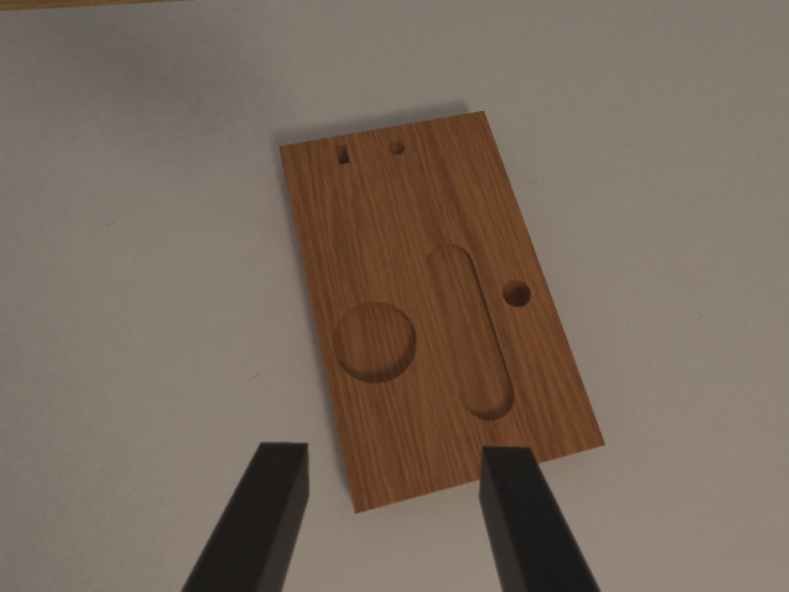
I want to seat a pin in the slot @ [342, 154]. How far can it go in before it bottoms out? 0.7 centimeters
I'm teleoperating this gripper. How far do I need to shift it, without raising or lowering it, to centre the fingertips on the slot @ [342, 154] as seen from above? 15.8 centimeters
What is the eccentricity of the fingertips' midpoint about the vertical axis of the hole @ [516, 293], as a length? 10.5 centimeters
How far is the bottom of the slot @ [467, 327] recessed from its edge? 0.4 centimeters
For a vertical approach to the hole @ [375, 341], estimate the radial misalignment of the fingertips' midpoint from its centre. 5.5 centimeters
